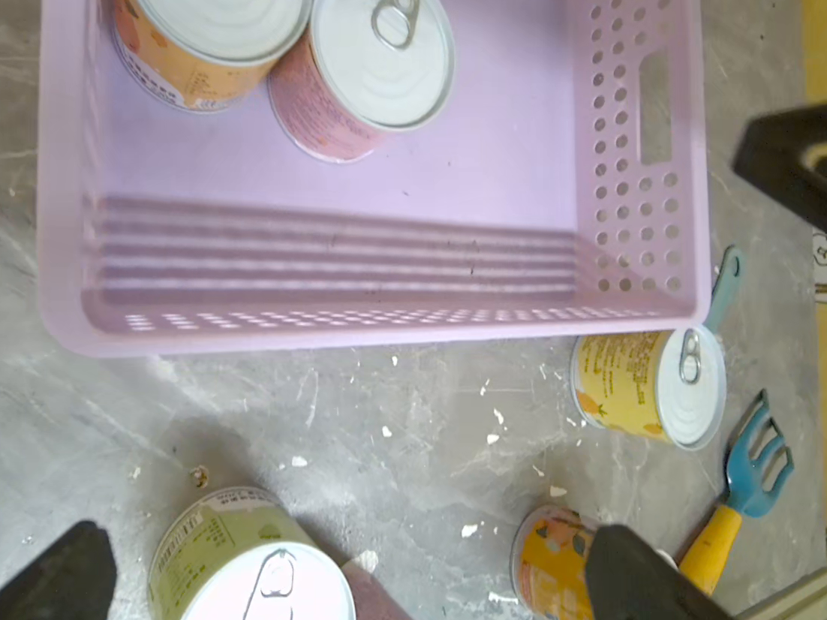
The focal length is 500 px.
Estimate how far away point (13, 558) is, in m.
0.208
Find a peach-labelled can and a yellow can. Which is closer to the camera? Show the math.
Peach-labelled can: at (361, 85), depth ≈ 22.3 cm
Yellow can: at (646, 382), depth ≈ 31.2 cm
Comparison: 22.3 < 31.2
Closer: peach-labelled can
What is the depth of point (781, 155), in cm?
13.4
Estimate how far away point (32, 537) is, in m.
0.212
